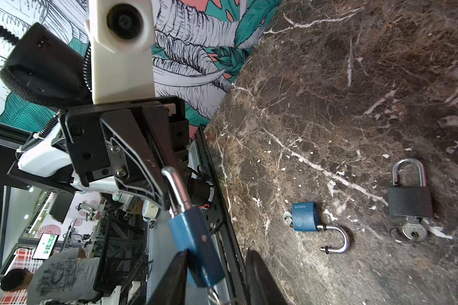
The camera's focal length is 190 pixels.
Question: Would the NumPy slice img[:, :img.shape[1] // 2] include the textured black lock at (410,201)?
Answer: No

Question: To swap the textured black lock at (410,201) and the open blue lock at (305,217), which way should someone at the camera slide the open blue lock at (305,217), right or left?
Answer: Right

Question: Suppose this picture is shown in a mirrored, selfie-style preview. Does the open blue lock at (305,217) appear on the right or left side of the round-headed key at (412,230)?
Answer: Right

